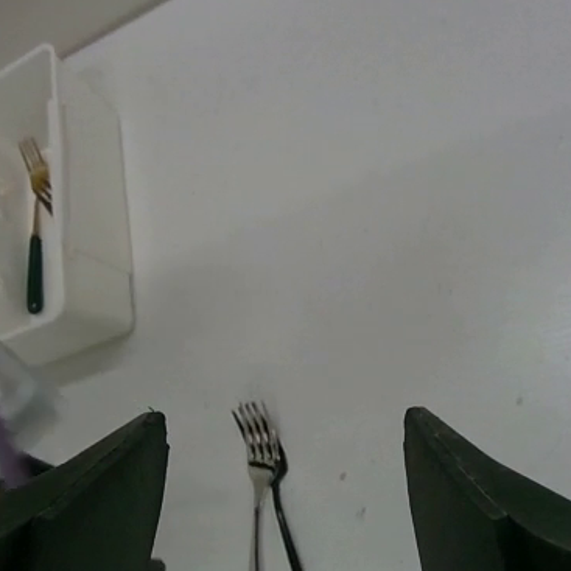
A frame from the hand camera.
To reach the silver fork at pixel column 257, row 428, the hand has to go left.
